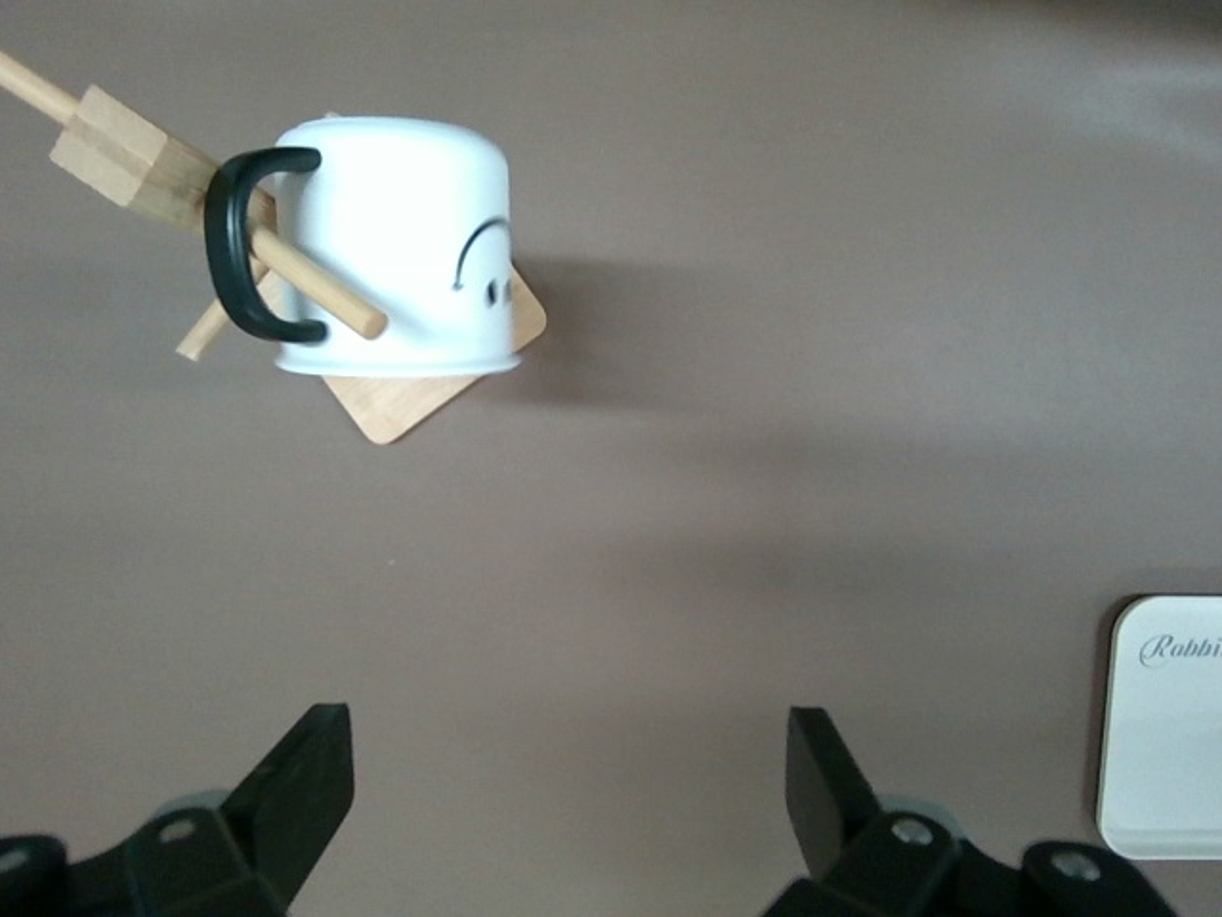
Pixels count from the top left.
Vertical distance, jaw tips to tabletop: 0.406 meters.
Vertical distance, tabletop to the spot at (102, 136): 0.343 meters.
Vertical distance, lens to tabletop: 0.564 meters.
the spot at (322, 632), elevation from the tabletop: 0.000 meters.
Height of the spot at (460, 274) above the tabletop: 0.305 meters.
